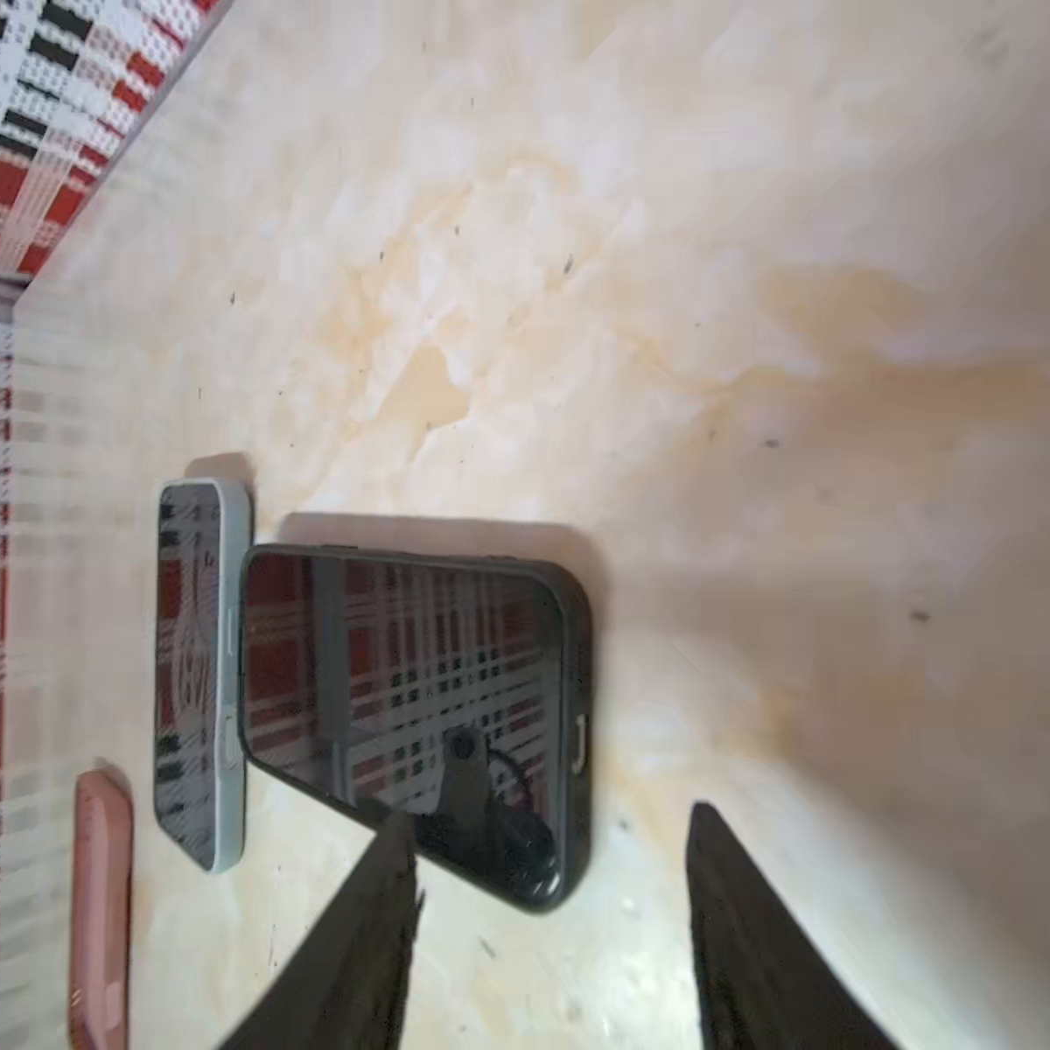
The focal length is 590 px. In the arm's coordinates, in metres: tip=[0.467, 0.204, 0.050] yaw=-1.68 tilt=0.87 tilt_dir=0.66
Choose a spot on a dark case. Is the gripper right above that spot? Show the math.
Dark case: at (411, 693)
Where the gripper would land: (653, 787)
Error right in the image: about -0.067 m
Error up in the image: about 0.012 m
Image right, in the arm's axes = (cos(yaw), sin(yaw)) = (cos(-1.68), sin(-1.68)) = (-0.109, -0.994)
Image up, in the arm's axes = (-sin(yaw), cos(yaw)) = (0.994, -0.109)
Move = error right * image right + error up * image up = -0.067 * (-0.109, -0.994) + 0.012 * (0.994, -0.109) = (0.019, 0.065) m
Goal = tip + move = (0.467, 0.204) + (0.019, 0.065) = (0.486, 0.269) m
Length of the move = sqrt(0.019^2 + 0.065^2) = 0.068 m
Lined up (within 0.02 m)? 0.068 >= 0.02, so no
